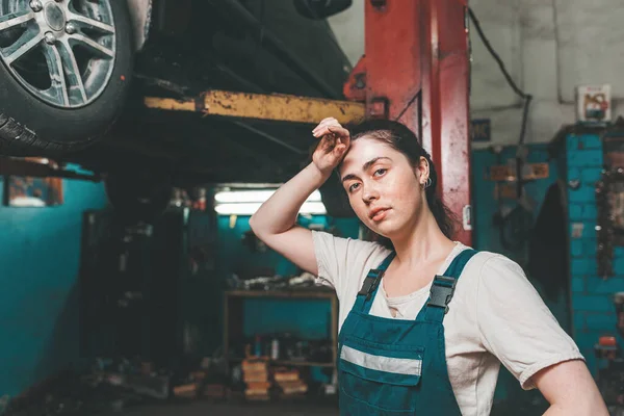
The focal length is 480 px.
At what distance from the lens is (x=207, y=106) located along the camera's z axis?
83.3 inches

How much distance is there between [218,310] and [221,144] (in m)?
3.34

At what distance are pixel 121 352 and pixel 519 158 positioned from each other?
5.10m

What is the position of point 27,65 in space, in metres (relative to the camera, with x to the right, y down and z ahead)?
(-1.09, -0.55, 1.82)

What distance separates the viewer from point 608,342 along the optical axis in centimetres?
412

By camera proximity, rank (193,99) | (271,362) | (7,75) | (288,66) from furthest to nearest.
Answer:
(271,362) > (288,66) > (193,99) > (7,75)

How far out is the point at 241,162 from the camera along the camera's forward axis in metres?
3.80

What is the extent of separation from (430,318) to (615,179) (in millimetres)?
4069

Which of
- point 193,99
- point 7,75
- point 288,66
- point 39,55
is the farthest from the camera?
point 288,66

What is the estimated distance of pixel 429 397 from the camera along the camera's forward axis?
3.65 ft

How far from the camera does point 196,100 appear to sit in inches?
83.2

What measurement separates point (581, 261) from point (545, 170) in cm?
108

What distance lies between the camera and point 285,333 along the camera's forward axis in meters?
6.05

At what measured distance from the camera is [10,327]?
15.6ft

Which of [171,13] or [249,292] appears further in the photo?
[249,292]

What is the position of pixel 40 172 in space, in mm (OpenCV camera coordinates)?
(-1898, -250, 3314)

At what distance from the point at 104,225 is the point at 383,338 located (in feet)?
17.7

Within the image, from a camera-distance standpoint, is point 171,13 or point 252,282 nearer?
point 171,13

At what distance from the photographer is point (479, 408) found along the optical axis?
1118 mm

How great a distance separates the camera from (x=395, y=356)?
1.17m

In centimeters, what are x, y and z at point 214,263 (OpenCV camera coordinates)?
(-127, 72, 618)

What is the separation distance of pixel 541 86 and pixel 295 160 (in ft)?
11.4

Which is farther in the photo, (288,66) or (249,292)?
(249,292)
